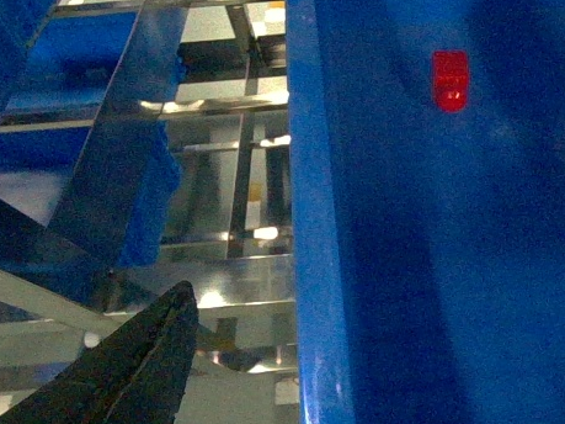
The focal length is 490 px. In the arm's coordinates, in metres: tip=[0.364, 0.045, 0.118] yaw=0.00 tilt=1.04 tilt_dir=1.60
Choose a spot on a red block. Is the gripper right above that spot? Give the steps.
Red block: pixel (449, 81)
Spot straight below the gripper: (387, 410)
Error right in the picture ≈ 0.060 m
Error up in the picture ≈ 0.280 m
Picture right, in the arm's axes = (cos(yaw), sin(yaw)) = (cos(0.00), sin(0.00)) = (1.000, 0.000)
Picture up, in the arm's axes = (-sin(yaw), cos(yaw)) = (0.000, 1.000)
Move = error right × picture right + error up × picture up = 0.060 × (1.000, 0.000) + 0.280 × (0.000, 1.000) = (0.060, 0.280) m
Goal = tip + move = (0.364, 0.045) + (0.060, 0.280) = (0.424, 0.325) m
Length of the move = √(0.060² + 0.280²) = 0.286 m
Lined up (within 0.02 m)? 0.286 ≥ 0.02, so no
